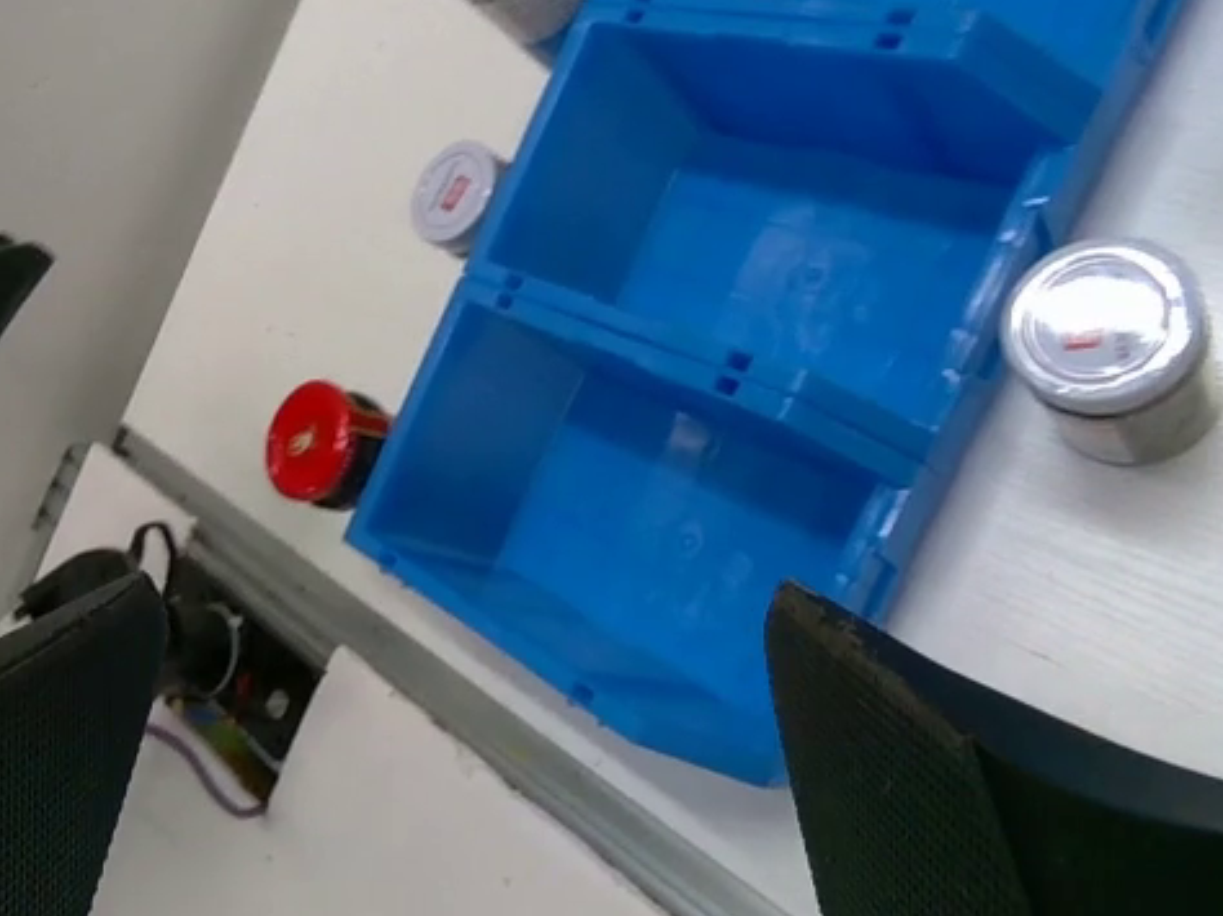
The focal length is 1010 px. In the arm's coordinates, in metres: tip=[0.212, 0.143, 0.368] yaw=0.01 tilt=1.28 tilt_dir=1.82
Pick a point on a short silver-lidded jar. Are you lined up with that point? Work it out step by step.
Short silver-lidded jar: at (1105, 336)
Where the gripper would land if lowered vertically: (1017, 729)
Error right in the image ~ 0.064 m
Error up in the image ~ 0.122 m
Image right, in the arm's axes = (cos(yaw), sin(yaw)) = (cos(0.01), sin(0.01)) = (1.000, 0.010)
Image up, in the arm's axes = (-sin(yaw), cos(yaw)) = (-0.010, 1.000)
Move = error right * image right + error up * image up = 0.064 * (1.000, 0.010) + 0.122 * (-0.010, 1.000) = (0.063, 0.123) m
Target = tip + move = (0.212, 0.143) + (0.063, 0.123) = (0.275, 0.266) m
Length of the move = sqrt(0.063**2 + 0.123**2) = 0.138 m
Lined up (within 0.02 m)? 0.138 >= 0.02, so no
